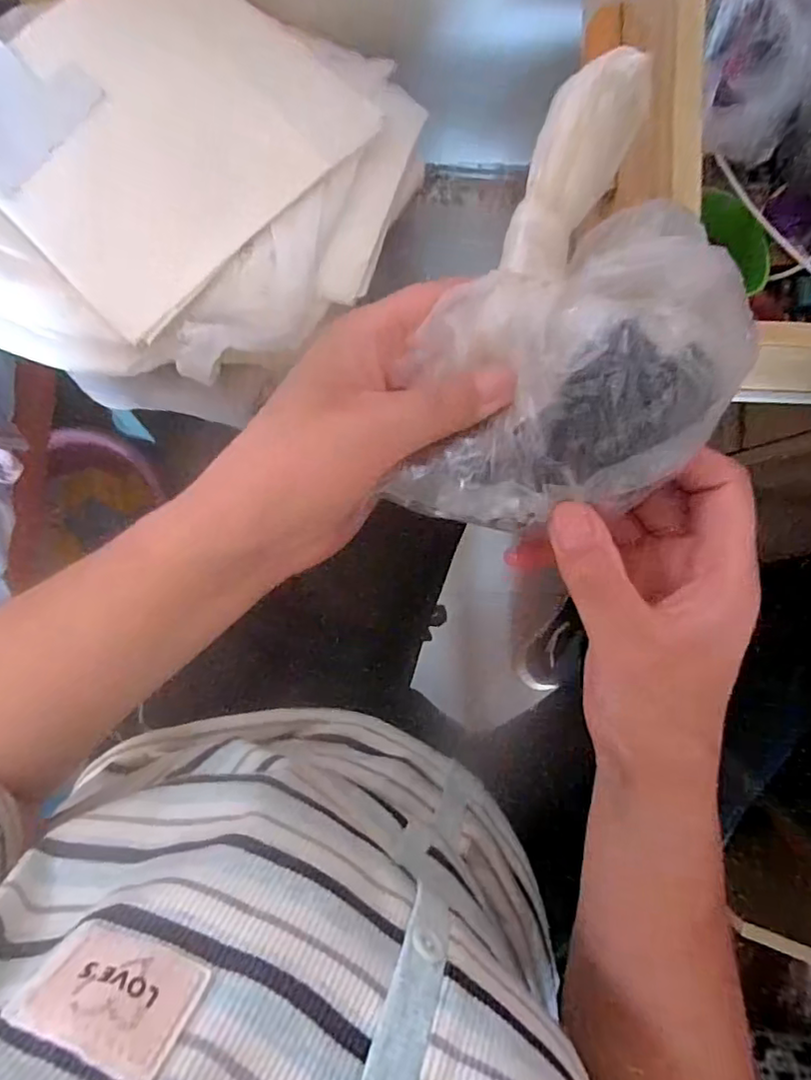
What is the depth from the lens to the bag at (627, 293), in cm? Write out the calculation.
Edges: (649, 57), (395, 504)
True span across the view ≈ 16.5 cm
Span in pixels = √((649 − 395)² + (504 − 57)²) = 514 px
Focal length ≈ 600 px
Distance from the camera = focal length × true span / span in pixels = 600 × 16.5 / 514 = 19.3 cm
